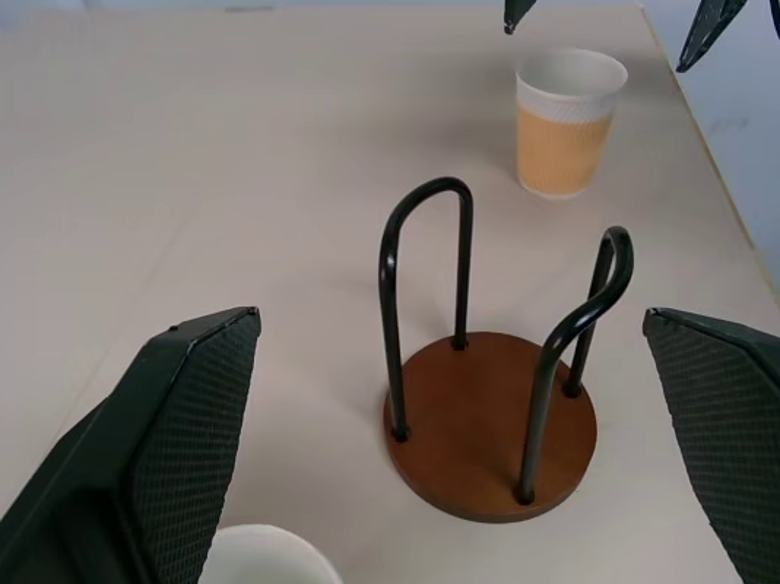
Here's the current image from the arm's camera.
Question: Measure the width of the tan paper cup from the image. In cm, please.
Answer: About 5.8 centimetres.

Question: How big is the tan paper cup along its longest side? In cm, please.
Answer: About 9.8 centimetres.

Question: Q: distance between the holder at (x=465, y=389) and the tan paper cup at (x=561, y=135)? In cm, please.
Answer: About 17.7 centimetres.

